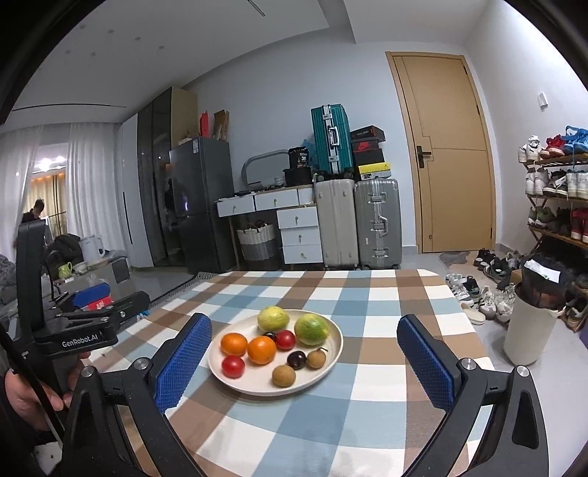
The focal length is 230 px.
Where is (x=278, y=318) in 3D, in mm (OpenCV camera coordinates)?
(-41, 101, 346)

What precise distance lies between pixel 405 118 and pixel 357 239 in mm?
1345

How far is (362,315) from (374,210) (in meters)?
1.373

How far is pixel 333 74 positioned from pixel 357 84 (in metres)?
0.290

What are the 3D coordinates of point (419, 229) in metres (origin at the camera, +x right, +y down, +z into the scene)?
(1.147, -0.244, 2.043)

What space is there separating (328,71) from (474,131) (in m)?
1.657

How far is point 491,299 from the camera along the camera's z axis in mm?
925

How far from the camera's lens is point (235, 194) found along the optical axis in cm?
206.5

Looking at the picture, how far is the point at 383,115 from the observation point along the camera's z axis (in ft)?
5.972

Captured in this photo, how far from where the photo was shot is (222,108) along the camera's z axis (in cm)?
226.4

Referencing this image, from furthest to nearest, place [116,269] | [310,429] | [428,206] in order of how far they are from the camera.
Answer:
[428,206]
[116,269]
[310,429]

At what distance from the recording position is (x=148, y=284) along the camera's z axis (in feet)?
7.341

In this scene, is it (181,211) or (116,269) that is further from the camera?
(181,211)

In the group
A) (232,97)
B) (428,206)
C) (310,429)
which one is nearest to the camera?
(310,429)

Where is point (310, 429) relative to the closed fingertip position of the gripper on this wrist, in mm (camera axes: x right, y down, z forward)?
(5, 146, 53)

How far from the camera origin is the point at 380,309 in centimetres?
40.9

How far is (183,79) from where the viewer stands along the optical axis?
2.057m

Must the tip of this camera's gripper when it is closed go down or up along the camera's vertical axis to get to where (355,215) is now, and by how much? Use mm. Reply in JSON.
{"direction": "up", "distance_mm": 341}

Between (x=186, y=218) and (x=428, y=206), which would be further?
(x=186, y=218)

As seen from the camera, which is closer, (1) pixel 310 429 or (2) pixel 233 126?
(1) pixel 310 429

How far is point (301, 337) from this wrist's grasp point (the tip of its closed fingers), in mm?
202

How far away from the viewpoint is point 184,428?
0.175 metres

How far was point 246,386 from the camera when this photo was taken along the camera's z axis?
0.811 feet

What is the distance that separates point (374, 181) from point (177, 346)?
5.641ft

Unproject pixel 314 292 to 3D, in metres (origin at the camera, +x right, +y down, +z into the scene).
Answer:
(0.022, 0.091, 0.534)

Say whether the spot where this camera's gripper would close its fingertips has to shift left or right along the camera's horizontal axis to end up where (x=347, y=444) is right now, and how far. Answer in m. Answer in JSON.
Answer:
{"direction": "right", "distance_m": 0.040}

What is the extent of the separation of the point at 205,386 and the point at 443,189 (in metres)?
2.343
